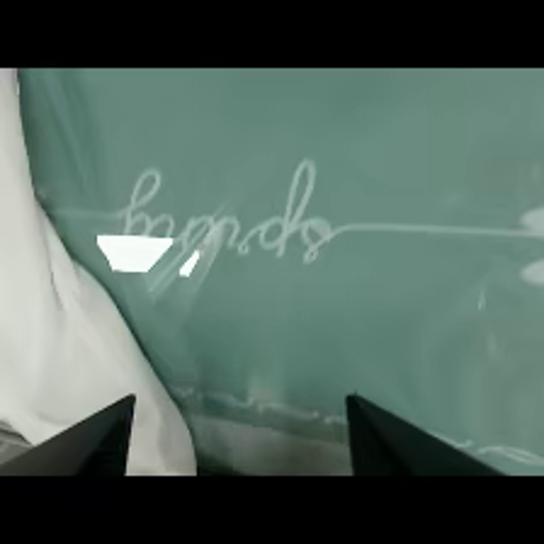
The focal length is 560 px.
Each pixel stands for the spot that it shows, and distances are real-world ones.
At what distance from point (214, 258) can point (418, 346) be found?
0.098m

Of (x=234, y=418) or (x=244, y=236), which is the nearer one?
(x=244, y=236)

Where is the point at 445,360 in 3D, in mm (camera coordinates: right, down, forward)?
(90, 25, 239)

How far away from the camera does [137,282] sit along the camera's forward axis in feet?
0.928

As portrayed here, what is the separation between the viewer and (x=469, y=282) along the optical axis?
8.35 inches

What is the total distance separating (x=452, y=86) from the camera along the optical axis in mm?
176

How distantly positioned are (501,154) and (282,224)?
83 millimetres

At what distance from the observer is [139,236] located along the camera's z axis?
263 mm

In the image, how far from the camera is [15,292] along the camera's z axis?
31.8 cm

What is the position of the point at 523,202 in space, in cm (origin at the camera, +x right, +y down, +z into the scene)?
(9.6, -3.4, 18.7)

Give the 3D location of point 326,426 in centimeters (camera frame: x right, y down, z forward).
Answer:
(4.8, 6.5, 29.5)

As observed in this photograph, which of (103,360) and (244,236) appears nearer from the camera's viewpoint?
(244,236)

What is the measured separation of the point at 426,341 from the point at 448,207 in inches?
2.51

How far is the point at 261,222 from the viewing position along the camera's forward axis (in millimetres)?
232

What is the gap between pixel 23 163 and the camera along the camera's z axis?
0.259m

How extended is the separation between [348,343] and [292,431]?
3.07 inches

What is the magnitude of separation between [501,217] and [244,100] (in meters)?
0.100

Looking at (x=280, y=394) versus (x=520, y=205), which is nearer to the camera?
(x=520, y=205)

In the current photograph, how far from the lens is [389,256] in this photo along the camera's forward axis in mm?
218

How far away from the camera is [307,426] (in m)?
0.301

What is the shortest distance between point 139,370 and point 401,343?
0.497ft
